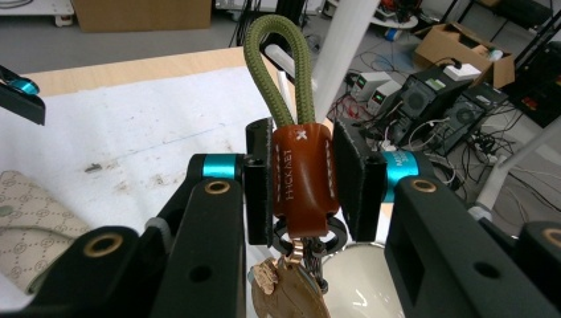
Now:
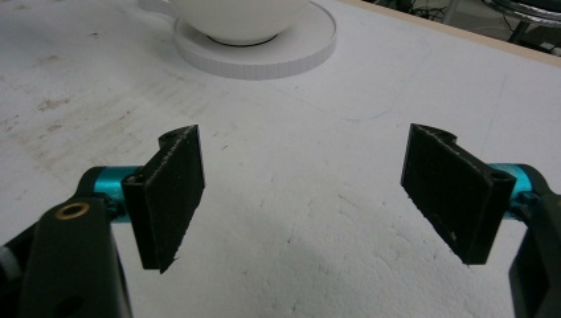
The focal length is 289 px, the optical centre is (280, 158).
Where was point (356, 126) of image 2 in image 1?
out of view
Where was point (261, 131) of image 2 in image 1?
out of view
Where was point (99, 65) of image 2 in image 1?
out of view
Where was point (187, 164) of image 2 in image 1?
on the gripper
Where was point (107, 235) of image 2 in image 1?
on the gripper
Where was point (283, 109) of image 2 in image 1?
out of view
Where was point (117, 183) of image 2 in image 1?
on the gripper
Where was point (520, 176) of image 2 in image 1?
on the gripper
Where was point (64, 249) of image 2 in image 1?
on the gripper
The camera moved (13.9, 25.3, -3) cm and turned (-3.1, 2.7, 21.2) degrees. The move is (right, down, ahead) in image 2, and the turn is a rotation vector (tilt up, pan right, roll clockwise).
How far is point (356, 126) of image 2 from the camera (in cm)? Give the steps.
Match in image 1: out of view, so can't triangulate
Depth ≈ 21.6 cm
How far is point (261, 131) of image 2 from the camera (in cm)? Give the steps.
Match in image 1: out of view, so can't triangulate
Depth ≈ 20.7 cm
